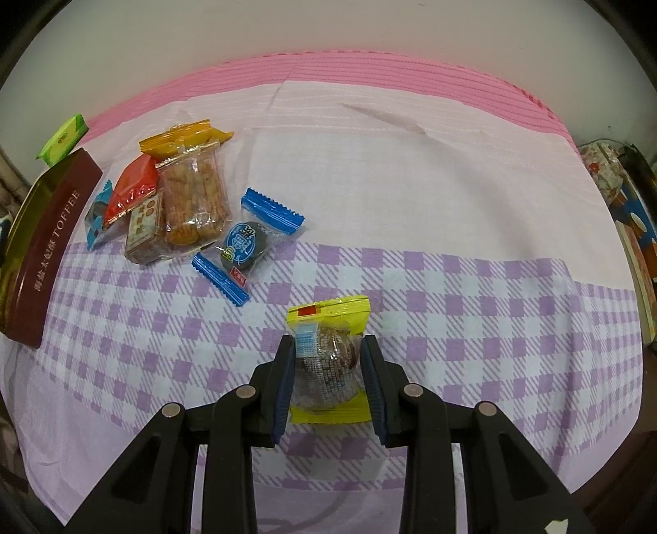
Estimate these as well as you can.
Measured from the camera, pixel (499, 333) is 12.9 cm away.
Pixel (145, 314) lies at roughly 13.9 cm from the camera.
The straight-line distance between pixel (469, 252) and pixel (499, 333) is 5.7 cm.
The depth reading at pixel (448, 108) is 22.8 cm.
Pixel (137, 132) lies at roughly 25.2 cm from the camera.
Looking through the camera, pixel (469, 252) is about 15.1 cm away.
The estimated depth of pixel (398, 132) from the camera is 20.0 cm.
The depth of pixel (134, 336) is 13.3 cm.
